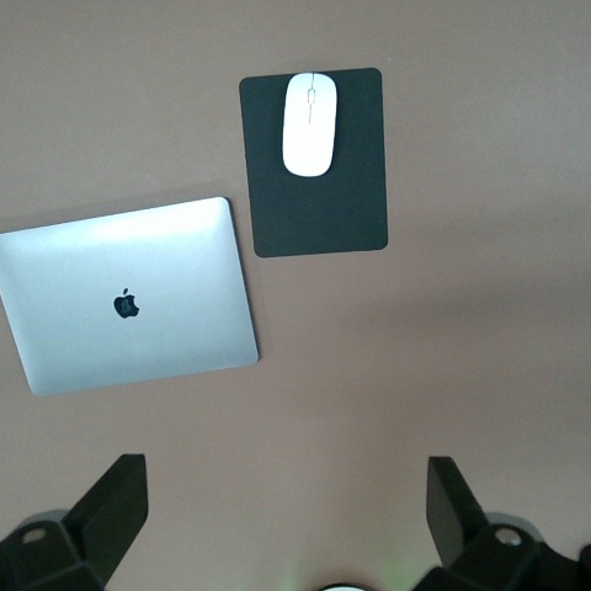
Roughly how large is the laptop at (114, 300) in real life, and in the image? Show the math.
Real span ~ 30.6 cm
Endpoints: (9, 319), (243, 279)
Apparent span = sqrt((243 - 9)**2 + (319 - 279)**2) = 237 px
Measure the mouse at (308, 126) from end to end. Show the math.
Real span ~ 11.4 cm
Endpoints: (305, 176), (313, 73)
Apparent span = sqrt((313 - 305)**2 + (176 - 73)**2) = 103 px
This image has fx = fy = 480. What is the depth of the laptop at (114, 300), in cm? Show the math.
Distance = focal length * real span / apparent span = 480 * 30.6 / 237 = 62.0 cm
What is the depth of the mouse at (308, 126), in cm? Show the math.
Distance = focal length * real span / apparent span = 480 * 11.4 / 103 = 53.1 cm
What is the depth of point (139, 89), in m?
0.549
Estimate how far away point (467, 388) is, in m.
0.631
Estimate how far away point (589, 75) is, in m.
0.548
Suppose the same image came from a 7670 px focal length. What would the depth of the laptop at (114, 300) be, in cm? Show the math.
Distance = focal length * real span / apparent span = 7670 * 30.6 / 237 = 990.3 cm
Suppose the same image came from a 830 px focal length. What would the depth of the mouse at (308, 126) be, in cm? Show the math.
Distance = focal length * real span / apparent span = 830 * 11.4 / 103 = 91.9 cm
